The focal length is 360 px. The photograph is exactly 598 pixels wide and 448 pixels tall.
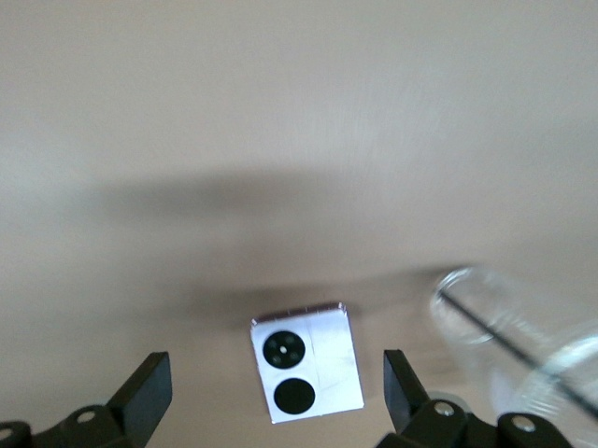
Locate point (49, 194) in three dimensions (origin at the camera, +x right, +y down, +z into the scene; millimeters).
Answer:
(-186, -23, 264)

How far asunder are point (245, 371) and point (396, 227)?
0.165 m

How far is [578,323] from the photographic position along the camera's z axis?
0.283 meters

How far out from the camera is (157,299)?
0.916 ft

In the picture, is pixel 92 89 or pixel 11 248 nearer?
pixel 92 89

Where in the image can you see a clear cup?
(523,327)

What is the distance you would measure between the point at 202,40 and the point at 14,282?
0.232 metres

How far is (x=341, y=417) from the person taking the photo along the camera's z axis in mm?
298

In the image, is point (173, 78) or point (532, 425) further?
point (173, 78)

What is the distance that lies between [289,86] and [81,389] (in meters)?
0.291

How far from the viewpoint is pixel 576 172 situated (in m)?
0.261

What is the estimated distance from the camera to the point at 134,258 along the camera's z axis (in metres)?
0.273

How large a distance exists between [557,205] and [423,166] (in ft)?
0.346

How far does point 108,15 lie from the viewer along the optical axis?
0.242 metres

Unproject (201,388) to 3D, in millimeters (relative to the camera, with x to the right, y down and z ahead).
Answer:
(-81, 133, 293)

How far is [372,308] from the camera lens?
0.922ft

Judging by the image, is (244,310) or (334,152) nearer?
(334,152)

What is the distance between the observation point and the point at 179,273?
275 mm
